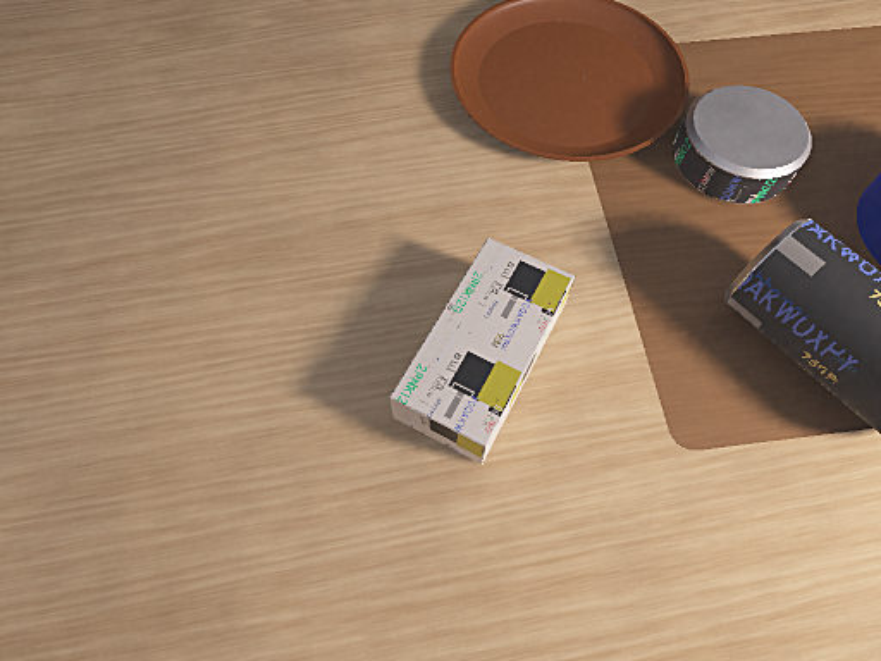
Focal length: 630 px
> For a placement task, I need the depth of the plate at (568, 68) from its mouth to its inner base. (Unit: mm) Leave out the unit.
11
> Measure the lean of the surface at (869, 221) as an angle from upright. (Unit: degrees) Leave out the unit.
0
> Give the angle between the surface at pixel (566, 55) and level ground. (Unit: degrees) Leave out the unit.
0
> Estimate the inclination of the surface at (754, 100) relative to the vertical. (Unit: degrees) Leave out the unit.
90
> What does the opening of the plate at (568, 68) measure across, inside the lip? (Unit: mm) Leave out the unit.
176
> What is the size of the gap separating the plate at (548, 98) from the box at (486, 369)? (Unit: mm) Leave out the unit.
93
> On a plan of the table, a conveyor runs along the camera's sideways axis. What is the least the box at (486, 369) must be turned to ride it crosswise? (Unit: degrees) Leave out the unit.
28
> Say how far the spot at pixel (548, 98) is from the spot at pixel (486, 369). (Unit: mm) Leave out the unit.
248
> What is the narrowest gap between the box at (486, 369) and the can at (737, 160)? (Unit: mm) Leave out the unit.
136
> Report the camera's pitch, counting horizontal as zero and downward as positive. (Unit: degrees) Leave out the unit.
63
